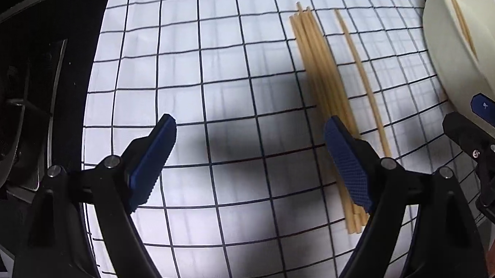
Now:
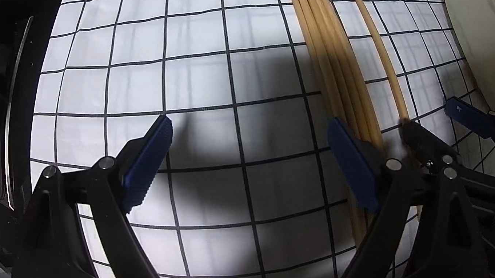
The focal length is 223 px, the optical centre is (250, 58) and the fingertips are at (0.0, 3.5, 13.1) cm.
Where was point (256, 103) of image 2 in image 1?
[271, 114]
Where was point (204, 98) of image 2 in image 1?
[235, 111]
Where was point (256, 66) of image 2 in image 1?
[270, 88]
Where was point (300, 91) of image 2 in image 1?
[301, 105]
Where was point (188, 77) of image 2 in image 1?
[222, 97]
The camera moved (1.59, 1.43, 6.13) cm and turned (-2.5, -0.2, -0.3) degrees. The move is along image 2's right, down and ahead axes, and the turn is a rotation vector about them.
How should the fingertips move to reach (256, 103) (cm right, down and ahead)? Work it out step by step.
In image 1: (271, 114)
Lens distortion: small
Corrected for the turn = (271, 114) rotated by (2.5, 0.2, 0.3) degrees = (271, 104)
Shift in x = 271 - 256 = 15 px
Pixels from centre = 271 - 250 = 21 px
Depth = (focal length × move right - pixels from centre × move ahead) / shift = (223 × 1.59 - 21 × 6.13) / 15 = (354.57 - 128.73) / 15 = 225.84 / 15 = 15.1 cm
Right of the camera = (x - centre x) × depth / focal length = (256 - 250) × 15.1 / 223 = 0.4 cm
Down from the camera = (y - centre y) × depth / focal length = (103 - 58) × 15.1 / 223 = 3.0 cm
Offset = (right, down, depth) - fingertips = (0.4, 3.0, 15.1) - (0.0, 3.5, 13.1) = (0.4, -0.5, 2.0) cm
Would closing now pinch that exact spot? no
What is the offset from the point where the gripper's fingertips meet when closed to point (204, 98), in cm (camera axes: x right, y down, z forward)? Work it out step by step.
In image 1: (235, 111)
Lens distortion: small
Corrected for the turn = (235, 111) rotated by (2.5, 0.2, 0.3) degrees = (236, 101)
Shift in x = 236 - 204 = 32 px
Pixels from centre = 236 - 250 = -14 px
Depth = (focal length × move right - pixels from centre × move ahead) / shift = (223 × 1.59 - (-14) × 6.13) / 32 = (354.57 - (-85.82)) / 32 = 440.39 / 32 = 13.8 cm
Right of the camera = (x - centre x) × depth / focal length = (204 - 250) × 13.8 / 223 = -2.8 cm
Down from the camera = (y - centre y) × depth / focal length = (98 - 58) × 13.8 / 223 = 2.5 cm
Offset = (right, down, depth) - fingertips = (-2.8, 2.5, 13.8) - (0.0, 3.5, 13.1) = (-2.8, -1.0, 0.7) cm
Would closing now pinch that exact spot? maybe
